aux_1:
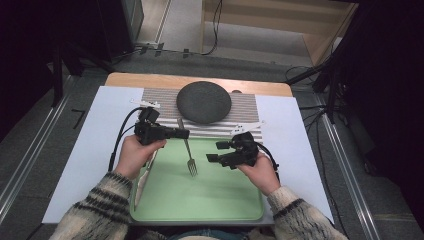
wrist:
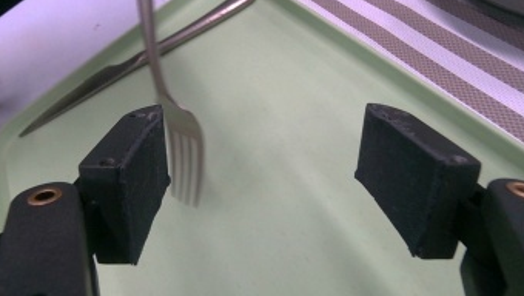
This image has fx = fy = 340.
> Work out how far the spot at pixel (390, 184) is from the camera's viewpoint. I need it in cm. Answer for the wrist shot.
9.6
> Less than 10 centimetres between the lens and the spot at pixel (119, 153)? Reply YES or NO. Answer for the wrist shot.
YES
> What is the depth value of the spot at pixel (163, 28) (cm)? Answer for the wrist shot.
28.0
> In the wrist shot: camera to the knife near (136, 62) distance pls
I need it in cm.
26.3
